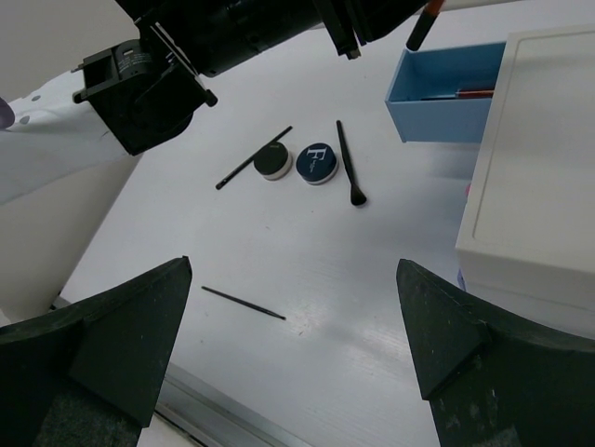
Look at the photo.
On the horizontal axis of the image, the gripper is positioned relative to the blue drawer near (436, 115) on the left.
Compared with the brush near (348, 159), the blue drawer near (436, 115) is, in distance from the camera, closer.
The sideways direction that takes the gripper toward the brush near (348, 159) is right.
